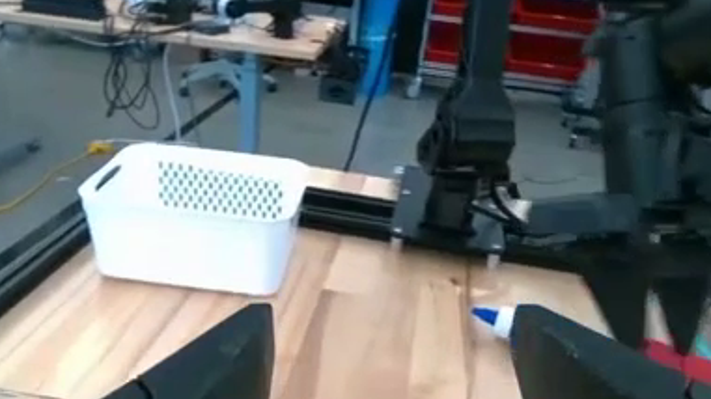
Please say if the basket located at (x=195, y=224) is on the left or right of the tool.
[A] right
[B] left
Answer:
[B] left
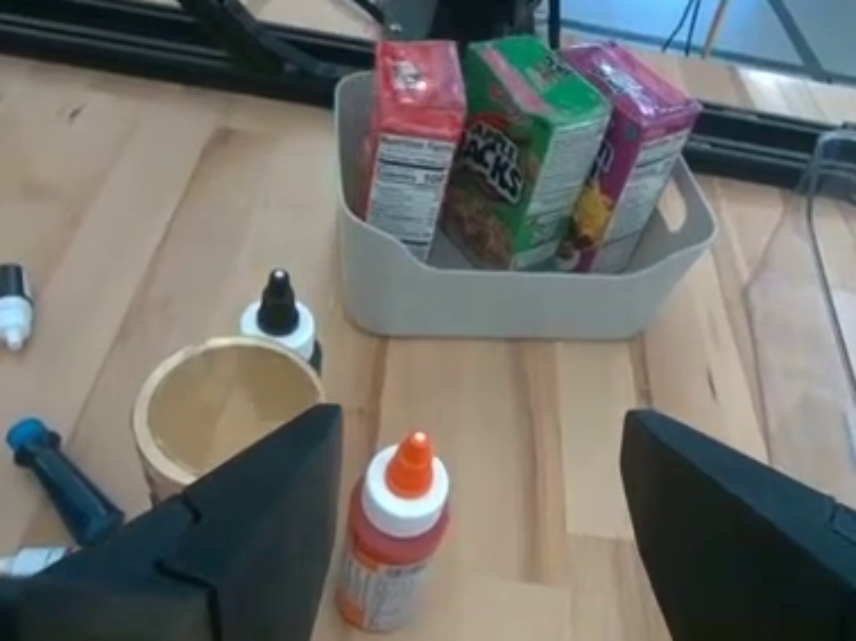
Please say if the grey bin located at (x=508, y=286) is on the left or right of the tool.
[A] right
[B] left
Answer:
[A] right
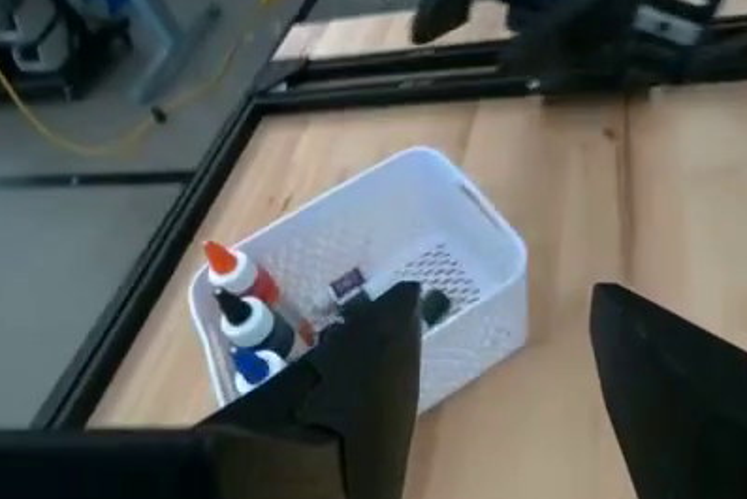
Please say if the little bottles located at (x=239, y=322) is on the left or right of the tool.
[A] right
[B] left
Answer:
[B] left
